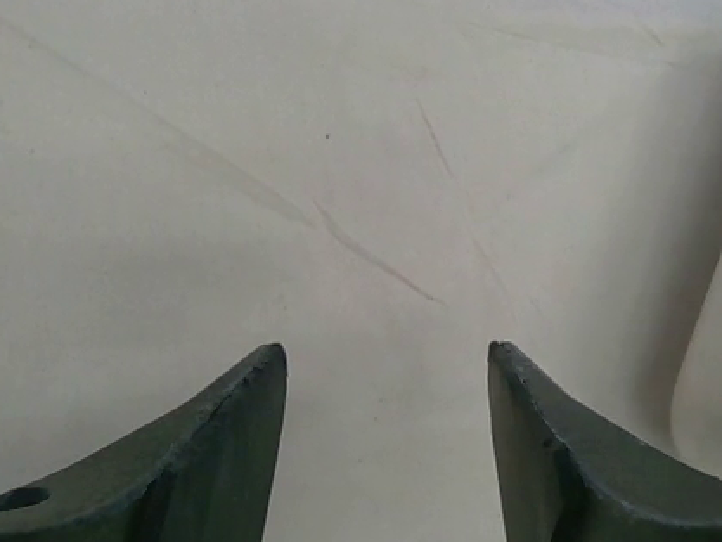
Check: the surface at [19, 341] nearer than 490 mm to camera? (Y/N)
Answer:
Y.
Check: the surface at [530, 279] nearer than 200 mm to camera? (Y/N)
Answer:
N.
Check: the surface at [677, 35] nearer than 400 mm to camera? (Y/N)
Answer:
Y.
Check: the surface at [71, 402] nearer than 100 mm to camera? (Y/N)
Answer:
N.
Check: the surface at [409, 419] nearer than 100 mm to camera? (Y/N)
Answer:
N.
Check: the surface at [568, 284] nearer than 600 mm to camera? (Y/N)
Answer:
Y.
